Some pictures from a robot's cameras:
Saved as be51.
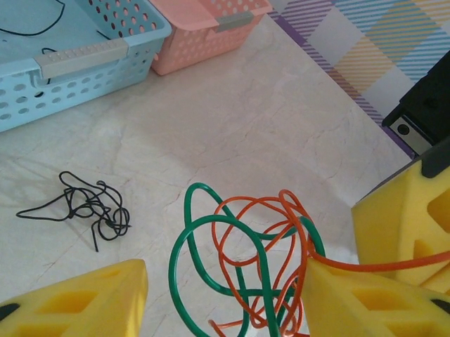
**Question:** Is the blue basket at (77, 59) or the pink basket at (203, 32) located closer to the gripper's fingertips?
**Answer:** the blue basket

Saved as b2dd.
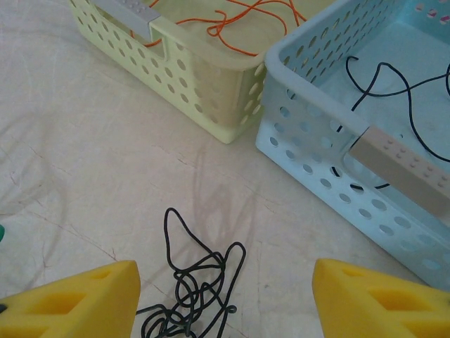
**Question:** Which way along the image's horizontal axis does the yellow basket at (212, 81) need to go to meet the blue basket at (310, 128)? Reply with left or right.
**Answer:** right

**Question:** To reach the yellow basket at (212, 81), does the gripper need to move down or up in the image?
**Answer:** up

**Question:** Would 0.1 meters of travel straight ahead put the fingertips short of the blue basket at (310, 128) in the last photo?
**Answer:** no

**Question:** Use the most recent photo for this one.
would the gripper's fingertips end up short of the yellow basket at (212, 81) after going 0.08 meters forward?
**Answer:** yes

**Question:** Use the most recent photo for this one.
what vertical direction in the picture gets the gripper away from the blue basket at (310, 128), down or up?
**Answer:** down

